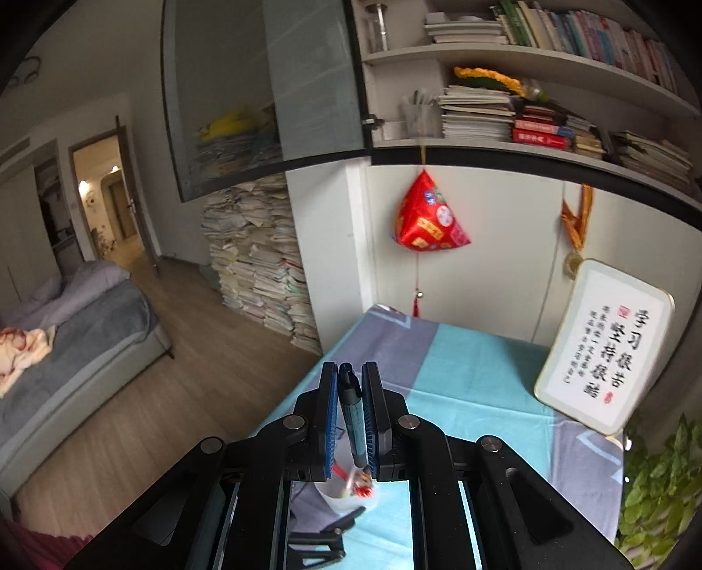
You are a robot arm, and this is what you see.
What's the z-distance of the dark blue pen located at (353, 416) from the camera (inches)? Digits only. 4.5
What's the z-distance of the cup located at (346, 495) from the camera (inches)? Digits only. 8.3
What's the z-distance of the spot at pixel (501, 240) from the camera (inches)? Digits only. 22.6
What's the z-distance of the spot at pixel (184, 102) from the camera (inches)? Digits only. 11.2
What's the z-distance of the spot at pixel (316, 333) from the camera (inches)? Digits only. 48.3
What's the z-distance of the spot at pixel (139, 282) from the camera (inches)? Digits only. 96.9
